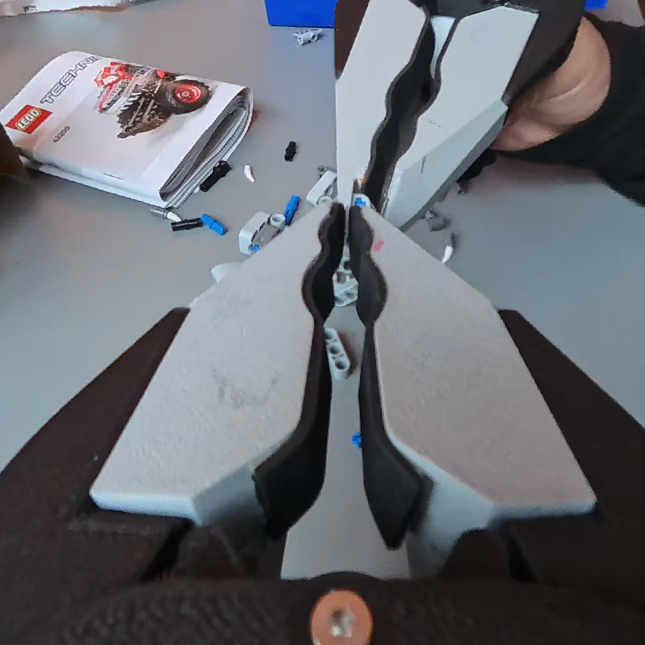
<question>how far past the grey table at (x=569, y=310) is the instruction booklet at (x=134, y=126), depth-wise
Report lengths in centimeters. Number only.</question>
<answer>5.0</answer>
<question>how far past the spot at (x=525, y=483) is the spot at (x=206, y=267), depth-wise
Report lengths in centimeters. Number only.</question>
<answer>20.4</answer>
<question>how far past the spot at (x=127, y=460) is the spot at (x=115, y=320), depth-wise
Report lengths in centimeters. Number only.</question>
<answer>18.1</answer>
